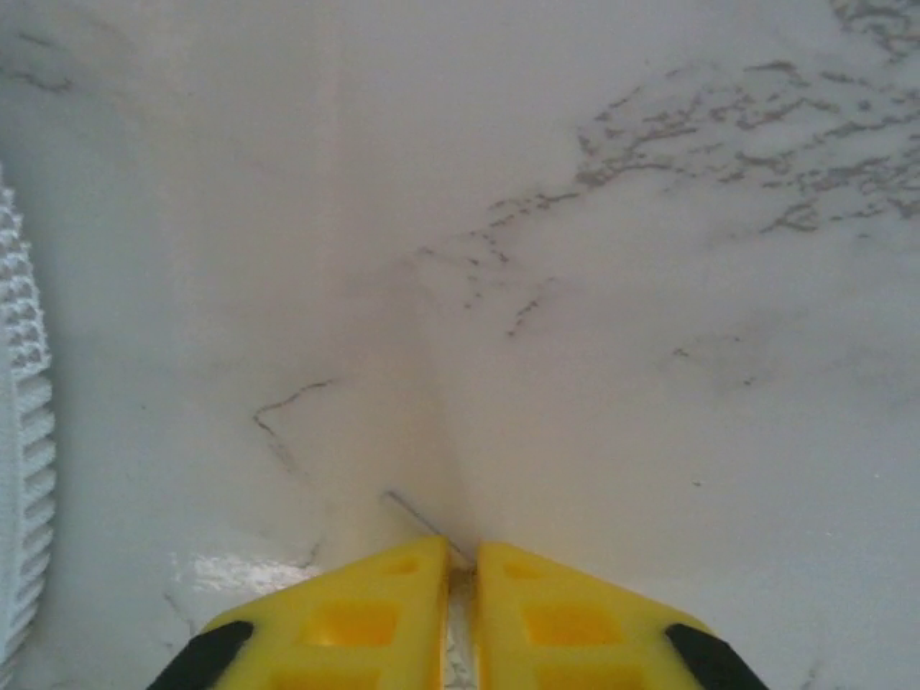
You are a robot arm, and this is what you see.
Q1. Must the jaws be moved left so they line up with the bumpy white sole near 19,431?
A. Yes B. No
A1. A. Yes

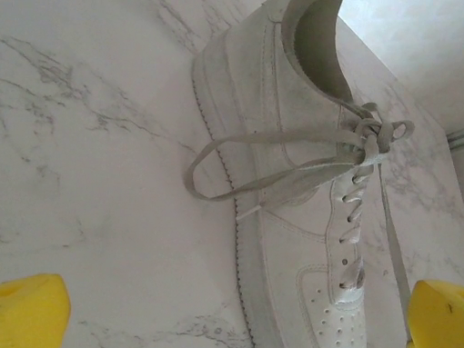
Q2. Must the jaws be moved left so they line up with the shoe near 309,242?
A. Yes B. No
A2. B. No

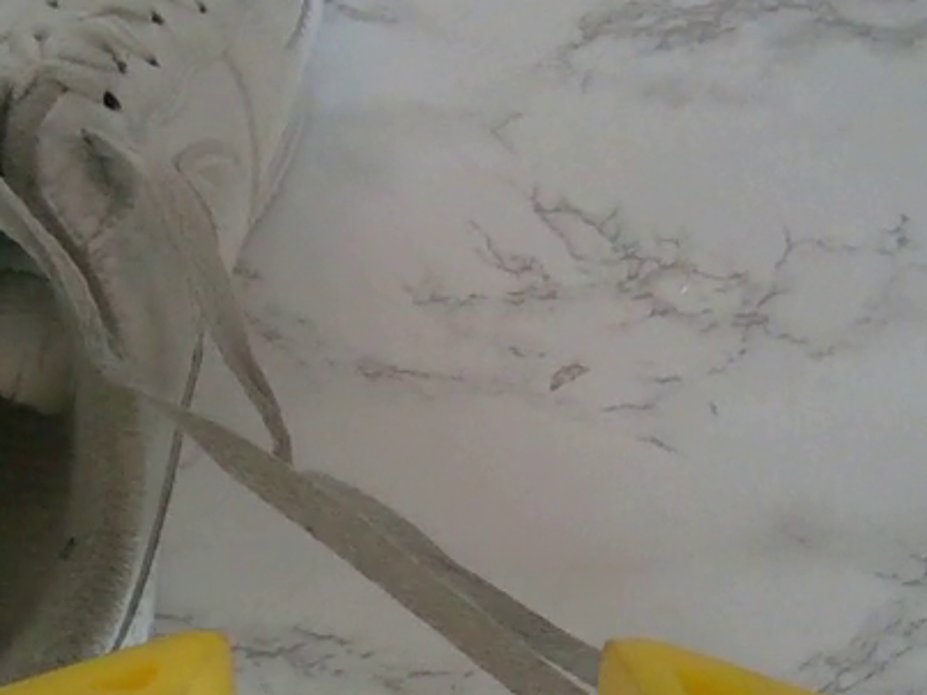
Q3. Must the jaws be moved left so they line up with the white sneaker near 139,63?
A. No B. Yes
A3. B. Yes

